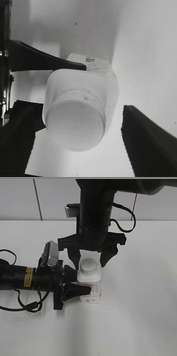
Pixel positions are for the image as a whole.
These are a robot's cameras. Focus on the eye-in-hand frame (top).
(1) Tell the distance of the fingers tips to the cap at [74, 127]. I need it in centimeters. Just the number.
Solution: 1.0
